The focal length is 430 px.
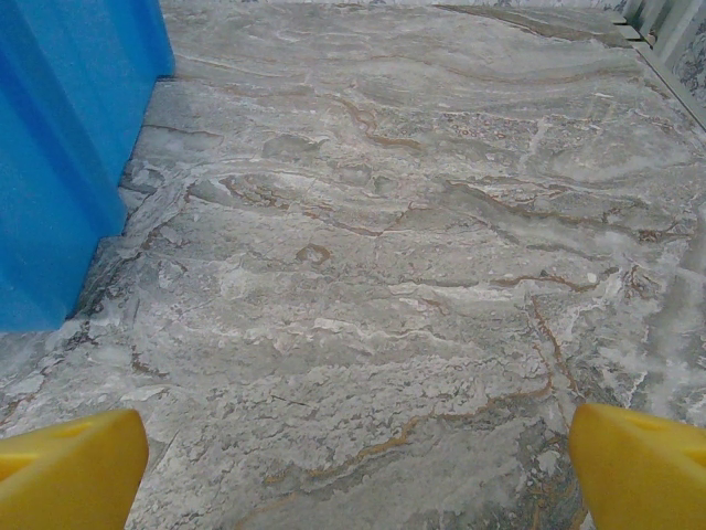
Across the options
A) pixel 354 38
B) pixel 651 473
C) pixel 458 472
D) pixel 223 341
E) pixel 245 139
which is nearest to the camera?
pixel 651 473

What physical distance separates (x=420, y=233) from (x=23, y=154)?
0.15m

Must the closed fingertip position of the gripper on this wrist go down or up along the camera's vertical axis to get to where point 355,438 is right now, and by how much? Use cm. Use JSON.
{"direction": "down", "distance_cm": 2.4}

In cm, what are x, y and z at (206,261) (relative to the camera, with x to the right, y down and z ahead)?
(-6.5, -0.2, 19.0)

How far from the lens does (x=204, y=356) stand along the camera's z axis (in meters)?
0.16

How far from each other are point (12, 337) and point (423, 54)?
0.29 meters

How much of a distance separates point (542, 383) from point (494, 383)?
0.059 feet

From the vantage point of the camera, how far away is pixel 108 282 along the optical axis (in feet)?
0.60

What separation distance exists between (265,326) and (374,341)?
0.144ft

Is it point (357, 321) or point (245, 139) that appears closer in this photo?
point (357, 321)

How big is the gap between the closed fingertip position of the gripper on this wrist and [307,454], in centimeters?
5.9

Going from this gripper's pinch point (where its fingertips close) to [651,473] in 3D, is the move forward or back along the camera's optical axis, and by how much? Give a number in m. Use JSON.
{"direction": "back", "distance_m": 0.023}

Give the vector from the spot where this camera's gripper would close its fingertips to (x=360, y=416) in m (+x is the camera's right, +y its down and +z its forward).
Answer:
(0.001, 0.018, 0.057)

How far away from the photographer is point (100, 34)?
197 millimetres

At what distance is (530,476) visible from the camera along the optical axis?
140 millimetres

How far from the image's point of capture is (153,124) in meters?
0.25

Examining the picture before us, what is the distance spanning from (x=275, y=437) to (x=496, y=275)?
0.371ft

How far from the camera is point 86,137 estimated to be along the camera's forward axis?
0.17 meters

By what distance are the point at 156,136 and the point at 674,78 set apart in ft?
1.15

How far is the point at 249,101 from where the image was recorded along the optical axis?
0.871 feet

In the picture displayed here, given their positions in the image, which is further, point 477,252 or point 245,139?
point 245,139

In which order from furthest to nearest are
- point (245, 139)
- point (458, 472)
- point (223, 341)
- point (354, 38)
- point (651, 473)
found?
point (354, 38) → point (245, 139) → point (223, 341) → point (458, 472) → point (651, 473)

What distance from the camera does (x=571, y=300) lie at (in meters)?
0.18

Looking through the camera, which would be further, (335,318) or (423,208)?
(423,208)

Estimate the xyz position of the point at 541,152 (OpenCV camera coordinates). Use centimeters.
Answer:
(10.5, -6.3, 24.1)

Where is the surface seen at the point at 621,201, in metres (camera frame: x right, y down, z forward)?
(0.137, -0.033, 0.219)

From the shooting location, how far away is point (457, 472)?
0.14 metres
